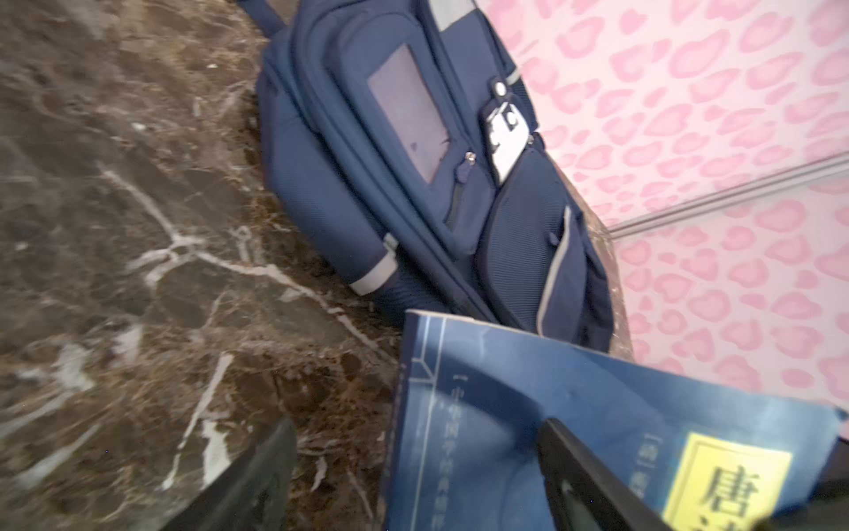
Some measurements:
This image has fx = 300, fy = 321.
tip-to-book near (720, 454) offset (inches): 4.0 right, 0.3 down and 0.1 back
TCP approach distance the zipper near (464, 170) (inches): 8.3
wrist cam up-down from the gripper's centerline to the zipper near (464, 170) (inches): 1.5 up
the zipper near (464, 170) offset from gripper (L/R) (inches): 1.9 right
